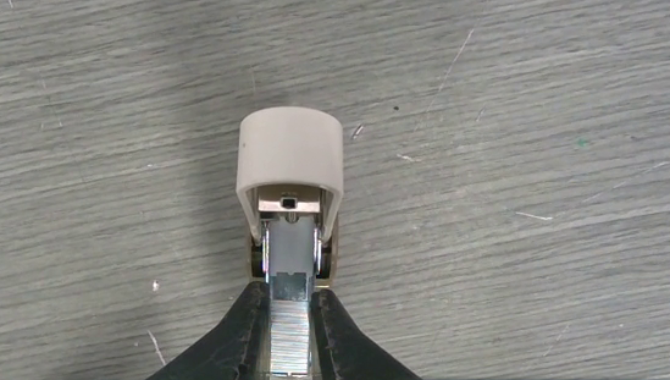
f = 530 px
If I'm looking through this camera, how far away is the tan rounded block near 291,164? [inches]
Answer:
~3.9 in
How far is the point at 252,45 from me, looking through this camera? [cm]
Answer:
~16.4 cm
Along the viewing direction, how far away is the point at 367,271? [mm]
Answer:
~181 mm
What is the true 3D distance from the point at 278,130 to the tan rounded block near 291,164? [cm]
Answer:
~0.7 cm
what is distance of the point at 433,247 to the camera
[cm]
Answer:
~18.0 cm
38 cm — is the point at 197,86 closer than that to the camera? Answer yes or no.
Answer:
Yes
